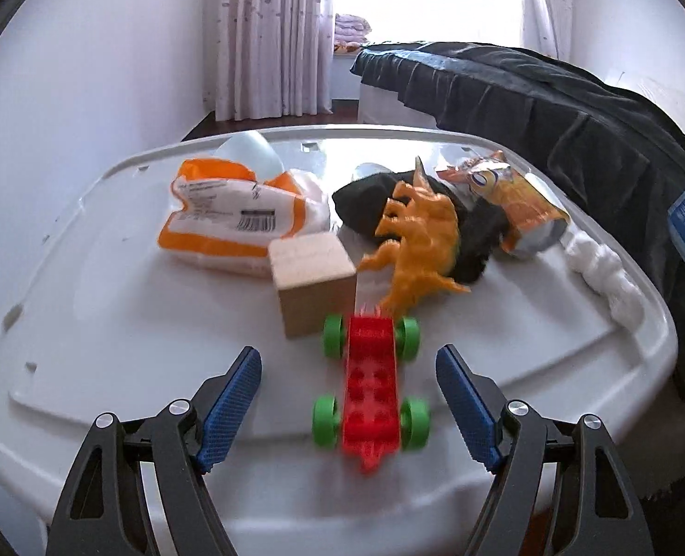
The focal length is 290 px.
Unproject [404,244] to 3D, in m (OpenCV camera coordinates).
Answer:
(0.031, -0.017, 0.140)

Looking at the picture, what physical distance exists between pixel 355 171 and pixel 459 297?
17.7cm

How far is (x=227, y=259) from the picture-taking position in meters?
0.162

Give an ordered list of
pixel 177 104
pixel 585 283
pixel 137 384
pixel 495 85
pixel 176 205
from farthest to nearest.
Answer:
pixel 177 104 > pixel 495 85 > pixel 176 205 > pixel 585 283 > pixel 137 384

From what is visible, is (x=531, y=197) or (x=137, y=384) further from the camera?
(x=531, y=197)

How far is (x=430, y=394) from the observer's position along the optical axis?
0.385 feet

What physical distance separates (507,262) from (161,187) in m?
0.337

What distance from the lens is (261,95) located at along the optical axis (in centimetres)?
160.1

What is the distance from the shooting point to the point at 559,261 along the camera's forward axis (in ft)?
0.634

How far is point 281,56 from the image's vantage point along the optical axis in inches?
56.64

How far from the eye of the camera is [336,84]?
177.0 centimetres

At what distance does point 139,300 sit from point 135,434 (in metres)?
0.114

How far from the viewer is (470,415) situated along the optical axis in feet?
0.253

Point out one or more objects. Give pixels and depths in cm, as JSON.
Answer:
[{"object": "wooden block", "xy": [314, 284], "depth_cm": 11.8}, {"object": "snack wrapper", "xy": [521, 206], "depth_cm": 17.9}, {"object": "red toy car", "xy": [372, 396], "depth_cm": 9.9}]

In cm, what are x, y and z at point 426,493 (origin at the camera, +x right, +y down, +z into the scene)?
(3.2, 8.4, 8.4)

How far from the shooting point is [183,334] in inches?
5.30

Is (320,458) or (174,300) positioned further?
(174,300)

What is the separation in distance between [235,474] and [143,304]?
0.117 meters
